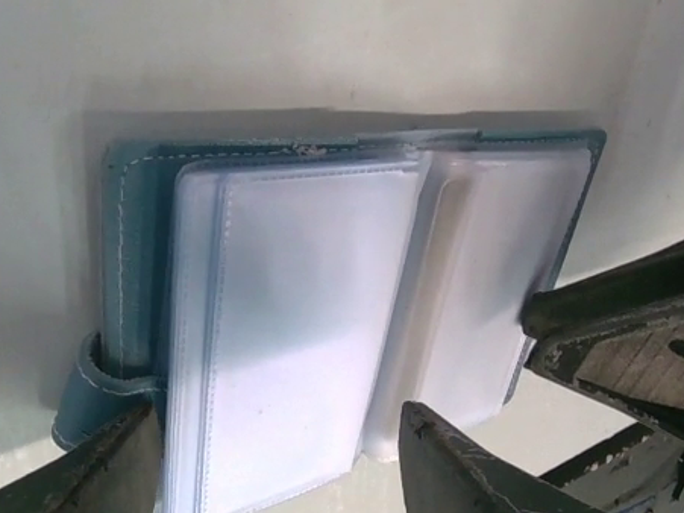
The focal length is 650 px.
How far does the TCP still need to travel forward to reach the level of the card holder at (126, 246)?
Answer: 1.5 centimeters
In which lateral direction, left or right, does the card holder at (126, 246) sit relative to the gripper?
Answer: left
